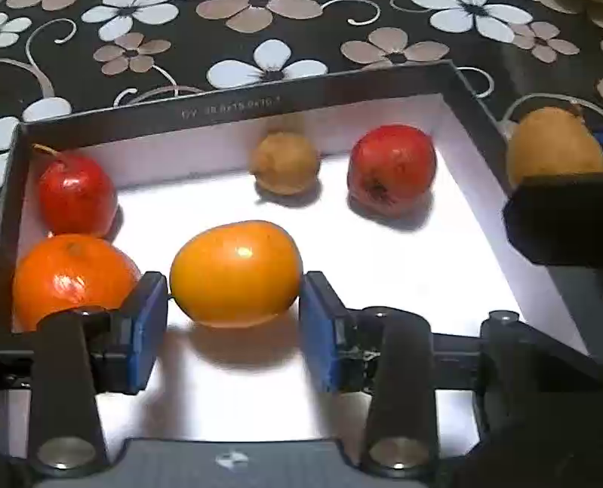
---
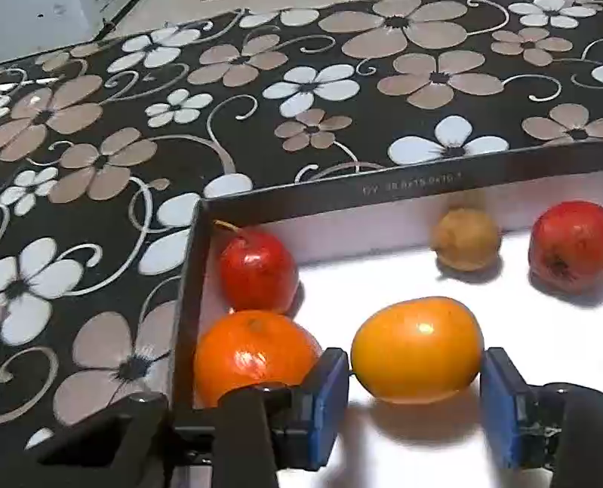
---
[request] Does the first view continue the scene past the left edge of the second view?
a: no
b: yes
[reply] a
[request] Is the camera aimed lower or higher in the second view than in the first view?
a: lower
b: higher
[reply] b
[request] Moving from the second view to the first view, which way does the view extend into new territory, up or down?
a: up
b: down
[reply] b
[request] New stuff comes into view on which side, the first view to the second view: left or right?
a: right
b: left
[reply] b
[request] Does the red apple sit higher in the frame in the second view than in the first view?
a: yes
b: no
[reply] b
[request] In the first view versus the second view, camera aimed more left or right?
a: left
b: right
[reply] b
